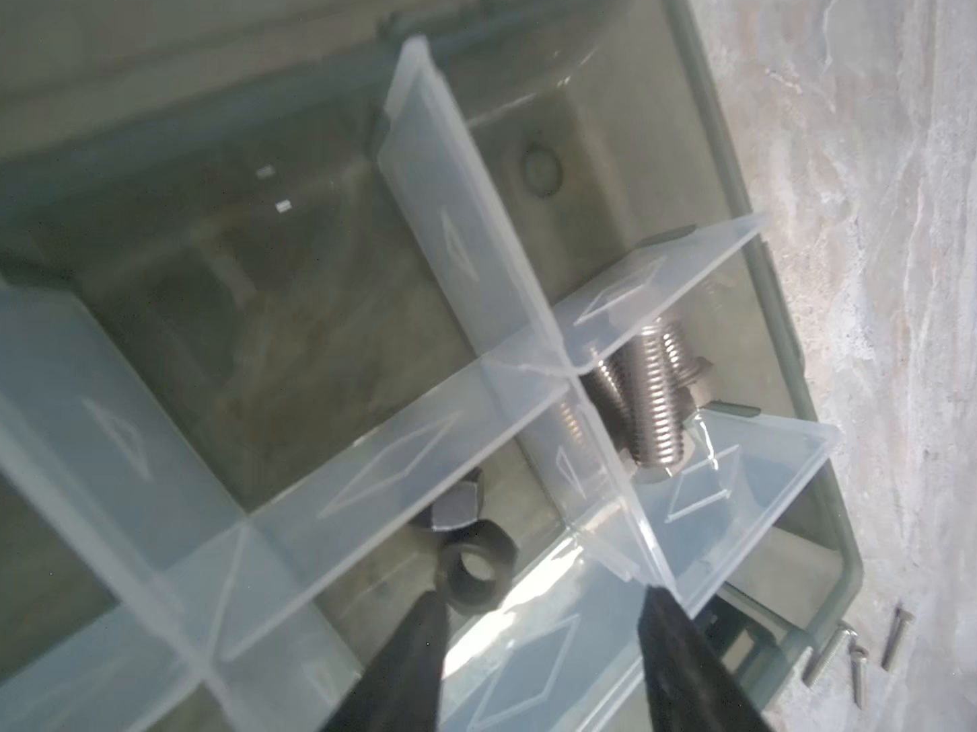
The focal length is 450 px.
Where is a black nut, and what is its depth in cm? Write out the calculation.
Position in the image: (479, 564)
Opposite edges: (437, 559), (514, 576)
Apparent span = sqrt((514 - 437)^2 + (576 - 559)^2) = 79 px
True span: about 2.4 cm
Distance = focal length * true span / apparent span = 450 * 2.4 / 79 = 13.7 cm
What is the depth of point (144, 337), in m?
0.102
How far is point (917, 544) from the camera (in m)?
0.282
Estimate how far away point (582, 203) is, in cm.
15.2
